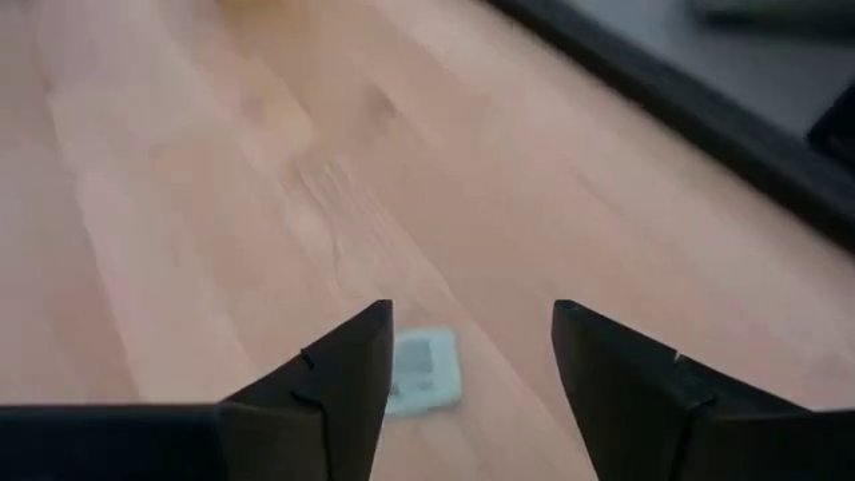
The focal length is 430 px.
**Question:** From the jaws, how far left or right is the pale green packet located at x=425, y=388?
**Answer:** Left 1.2 centimetres.

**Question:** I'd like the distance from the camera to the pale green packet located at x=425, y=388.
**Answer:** 17.4 centimetres.

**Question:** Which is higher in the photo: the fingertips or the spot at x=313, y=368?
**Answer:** The fingertips.

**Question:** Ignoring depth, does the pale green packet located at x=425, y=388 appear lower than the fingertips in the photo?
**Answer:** Yes.

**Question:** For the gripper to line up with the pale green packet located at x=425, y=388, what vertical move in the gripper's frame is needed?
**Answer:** Down 6.0 centimetres.

